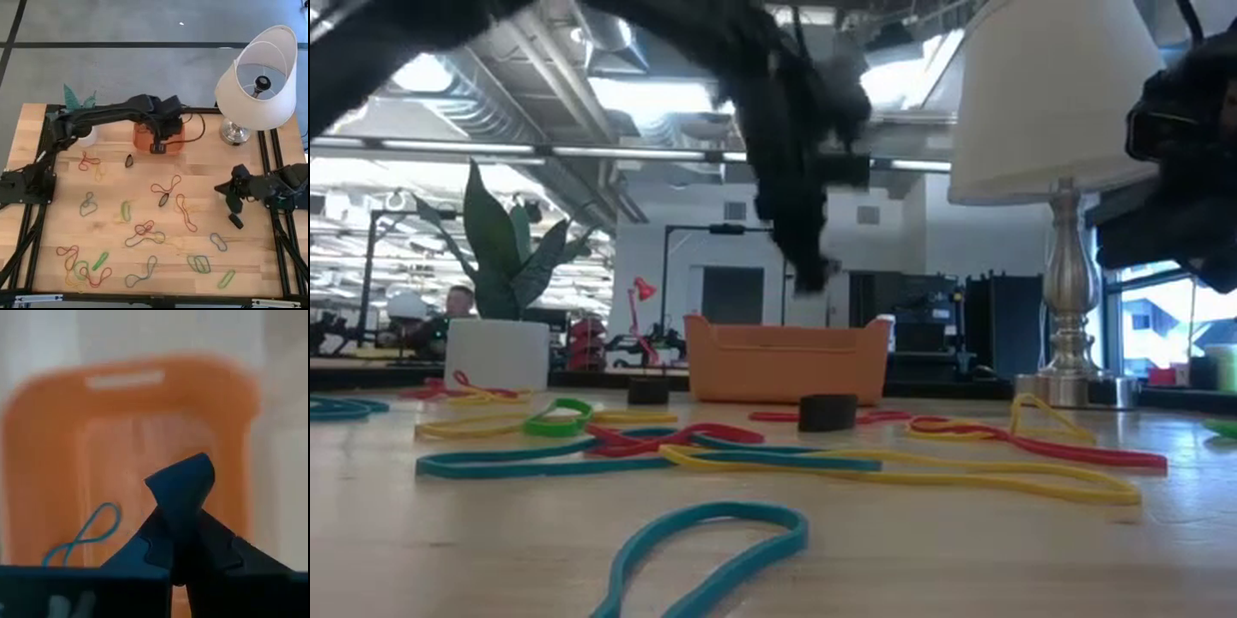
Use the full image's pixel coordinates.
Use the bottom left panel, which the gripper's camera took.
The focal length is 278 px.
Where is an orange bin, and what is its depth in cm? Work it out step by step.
Location: (38, 438)
Edges: (1, 460), (247, 460)
Span in the image = 247 − 1 = 246 px
Physical span ≈ 14.5 cm
Distance from the camera = focal length × physical span / span in the image = 278 × 14.5 / 246 = 16.4 cm
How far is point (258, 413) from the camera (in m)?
0.200
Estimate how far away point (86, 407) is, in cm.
19.5
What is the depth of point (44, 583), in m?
0.035
